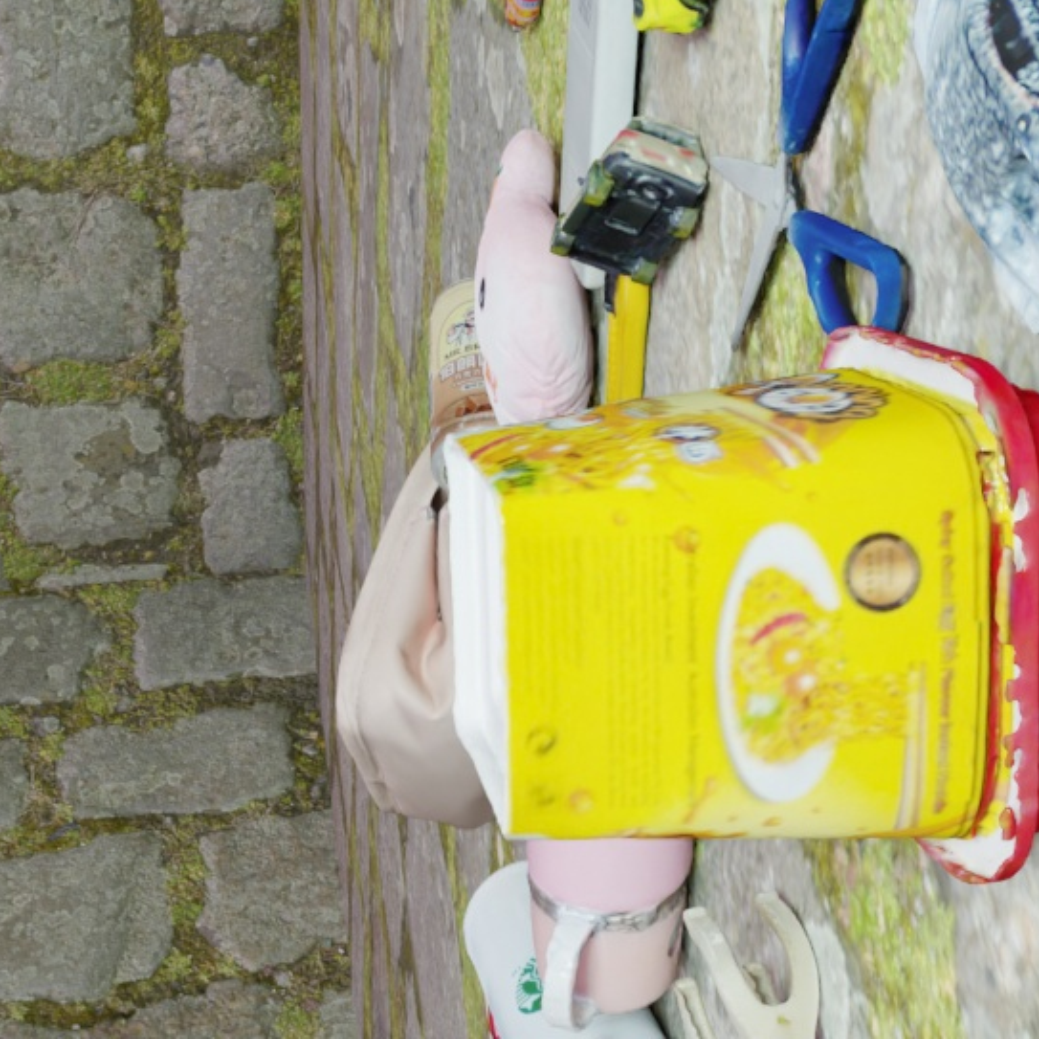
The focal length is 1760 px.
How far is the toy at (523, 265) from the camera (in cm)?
82.8
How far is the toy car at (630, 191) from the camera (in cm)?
65.0
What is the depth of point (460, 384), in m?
0.88
